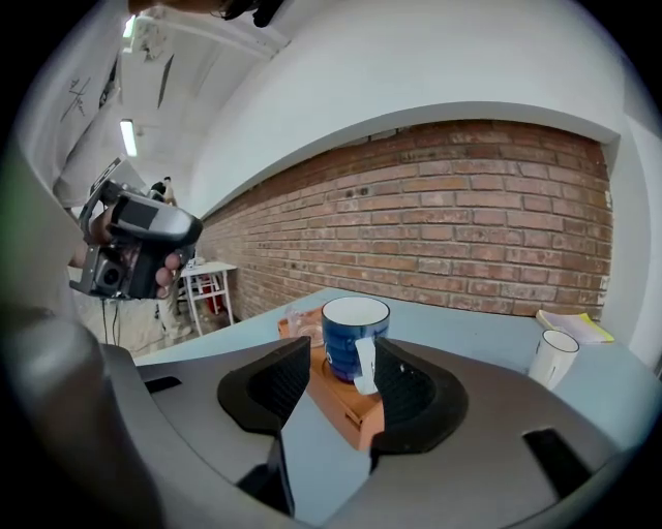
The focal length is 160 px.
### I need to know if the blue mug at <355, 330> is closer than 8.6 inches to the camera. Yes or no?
yes

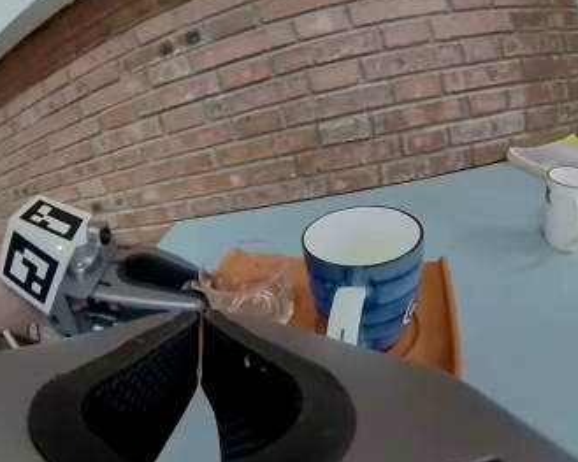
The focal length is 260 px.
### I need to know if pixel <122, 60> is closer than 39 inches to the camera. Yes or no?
yes

